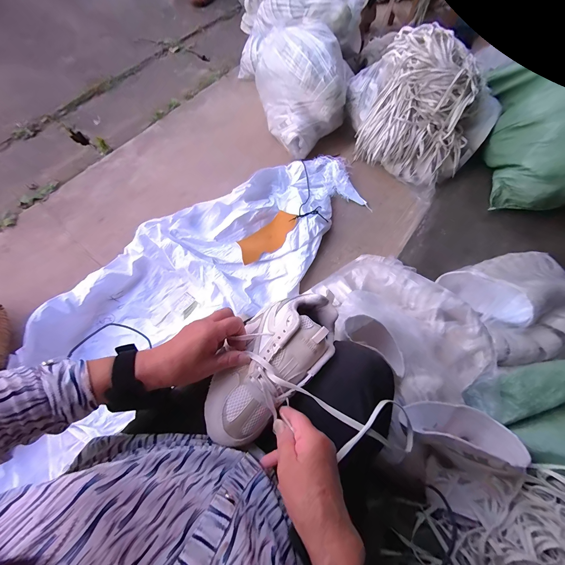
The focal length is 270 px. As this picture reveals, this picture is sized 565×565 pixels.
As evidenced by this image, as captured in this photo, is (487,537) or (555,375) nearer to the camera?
(487,537)

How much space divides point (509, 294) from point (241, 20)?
6.733ft

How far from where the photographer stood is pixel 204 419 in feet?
1.126

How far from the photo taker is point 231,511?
248 millimetres

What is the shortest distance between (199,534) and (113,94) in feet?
5.697

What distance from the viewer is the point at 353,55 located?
1262 millimetres

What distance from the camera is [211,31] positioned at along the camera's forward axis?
1.602 m

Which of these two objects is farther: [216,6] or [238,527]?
[216,6]

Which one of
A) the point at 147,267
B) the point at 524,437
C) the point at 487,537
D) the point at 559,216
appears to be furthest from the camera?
the point at 559,216

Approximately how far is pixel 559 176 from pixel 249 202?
3.203ft

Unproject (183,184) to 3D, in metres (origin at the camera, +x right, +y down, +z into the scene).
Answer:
(-0.371, -0.367, 1.005)

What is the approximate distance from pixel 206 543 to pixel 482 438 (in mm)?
584

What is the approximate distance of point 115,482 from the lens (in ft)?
0.687

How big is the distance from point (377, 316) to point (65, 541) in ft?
2.006

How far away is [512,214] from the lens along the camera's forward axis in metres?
1.034

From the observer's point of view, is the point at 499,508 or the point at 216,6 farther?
the point at 216,6

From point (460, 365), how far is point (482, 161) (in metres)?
0.857

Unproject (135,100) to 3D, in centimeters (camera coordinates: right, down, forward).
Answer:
(-73.1, -90.6, 132.8)

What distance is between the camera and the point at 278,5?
3.788ft

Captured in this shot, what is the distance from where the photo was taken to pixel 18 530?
6.48 inches

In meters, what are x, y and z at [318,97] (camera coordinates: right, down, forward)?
(0.135, -0.685, 0.989)

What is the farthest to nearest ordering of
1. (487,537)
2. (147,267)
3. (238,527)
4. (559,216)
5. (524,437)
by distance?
(559,216) > (147,267) > (524,437) > (487,537) > (238,527)

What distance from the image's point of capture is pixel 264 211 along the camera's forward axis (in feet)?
3.069
